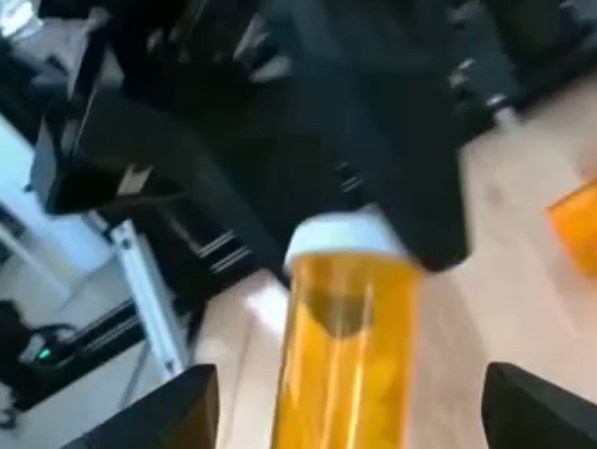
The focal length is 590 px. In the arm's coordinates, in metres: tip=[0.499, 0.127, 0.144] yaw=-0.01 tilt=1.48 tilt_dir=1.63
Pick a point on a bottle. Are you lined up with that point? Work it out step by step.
Bottle: pixel (337, 439)
Where the gripper would land if lowered vertically: (355, 389)
Error right in the image ≈ -0.003 m
Error up in the image ≈ -0.016 m
Image right, in the arm's axes = (cos(yaw), sin(yaw)) = (cos(-0.01), sin(-0.01)) = (1.000, -0.010)
Image up, in the arm's axes = (-sin(yaw), cos(yaw)) = (0.010, 1.000)
Move = error right * image right + error up * image up = -0.003 * (1.000, -0.010) + (-0.016) * (0.010, 1.000) = (-0.003, -0.016) m
New position = tip + move = (0.499, 0.127) + (-0.003, -0.016) = (0.496, 0.111) m
Length of the move = sqrt((-0.003)^2 + (-0.016)^2) = 0.016 m
Lined up (within 0.02 m)? 0.016 < 0.02, so yes
